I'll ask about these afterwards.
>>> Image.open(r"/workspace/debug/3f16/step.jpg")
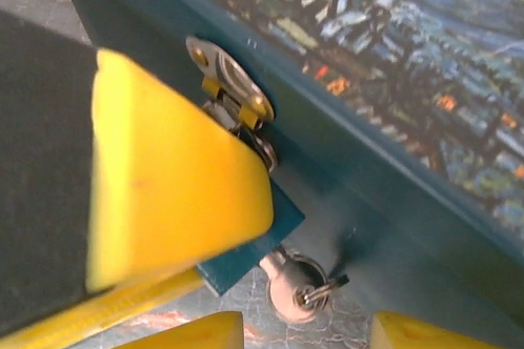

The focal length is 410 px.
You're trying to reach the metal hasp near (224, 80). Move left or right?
For the metal hasp near (224, 80), it's left.

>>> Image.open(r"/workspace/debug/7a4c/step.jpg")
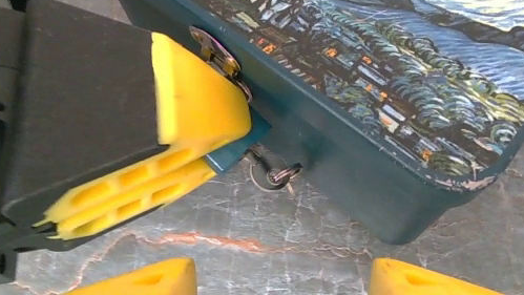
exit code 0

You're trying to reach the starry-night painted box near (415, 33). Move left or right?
Confirmed: right.

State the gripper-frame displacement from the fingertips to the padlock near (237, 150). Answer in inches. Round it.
That's 1 inch to the left, 0 inches up and 2 inches forward.

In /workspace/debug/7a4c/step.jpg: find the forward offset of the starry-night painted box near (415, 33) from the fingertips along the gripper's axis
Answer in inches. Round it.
It's 2 inches.

